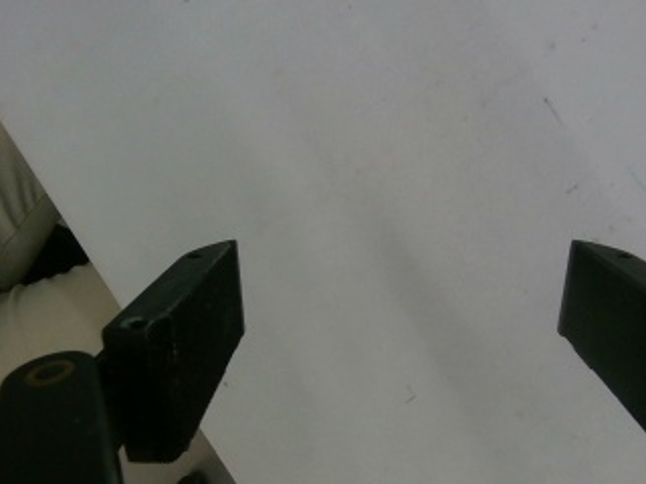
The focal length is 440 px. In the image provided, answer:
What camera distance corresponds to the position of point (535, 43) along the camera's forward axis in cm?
20.2

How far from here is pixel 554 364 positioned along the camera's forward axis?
0.658 ft

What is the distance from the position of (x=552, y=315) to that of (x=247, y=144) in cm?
17.2

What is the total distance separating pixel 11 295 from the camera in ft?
1.397

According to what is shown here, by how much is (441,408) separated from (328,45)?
0.188m

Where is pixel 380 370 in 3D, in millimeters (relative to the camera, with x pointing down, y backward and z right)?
(63, -214, 29)

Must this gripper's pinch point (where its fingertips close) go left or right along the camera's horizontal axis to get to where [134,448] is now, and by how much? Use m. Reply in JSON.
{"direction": "left", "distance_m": 0.049}

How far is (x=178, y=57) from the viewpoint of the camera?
0.759 feet

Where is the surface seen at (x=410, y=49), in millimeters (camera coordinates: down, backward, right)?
(-95, -211, 43)

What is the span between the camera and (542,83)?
20.1 cm

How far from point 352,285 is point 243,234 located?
61mm

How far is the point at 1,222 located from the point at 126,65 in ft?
0.985

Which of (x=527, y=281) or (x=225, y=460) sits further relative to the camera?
(x=225, y=460)

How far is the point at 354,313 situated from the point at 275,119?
105 millimetres

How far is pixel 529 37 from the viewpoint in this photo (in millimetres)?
202

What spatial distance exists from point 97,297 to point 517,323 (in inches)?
13.21

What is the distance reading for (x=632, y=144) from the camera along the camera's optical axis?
0.194 meters

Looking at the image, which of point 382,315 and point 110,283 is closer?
point 382,315

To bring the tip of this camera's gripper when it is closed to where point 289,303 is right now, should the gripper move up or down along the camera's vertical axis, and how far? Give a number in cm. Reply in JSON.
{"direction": "down", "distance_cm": 2.4}

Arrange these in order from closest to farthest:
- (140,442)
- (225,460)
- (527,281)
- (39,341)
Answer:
(140,442) < (527,281) < (225,460) < (39,341)

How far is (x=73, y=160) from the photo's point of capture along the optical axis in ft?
0.793

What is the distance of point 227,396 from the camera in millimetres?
228

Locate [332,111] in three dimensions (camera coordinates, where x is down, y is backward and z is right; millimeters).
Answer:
(-65, -218, 5)

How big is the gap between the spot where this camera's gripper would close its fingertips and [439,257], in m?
0.105

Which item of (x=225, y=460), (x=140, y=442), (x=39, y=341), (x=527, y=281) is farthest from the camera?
(x=39, y=341)

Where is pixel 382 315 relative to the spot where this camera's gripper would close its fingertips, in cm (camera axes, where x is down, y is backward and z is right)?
(3.0, -10.3, 1.1)

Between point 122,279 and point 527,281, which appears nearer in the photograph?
point 527,281
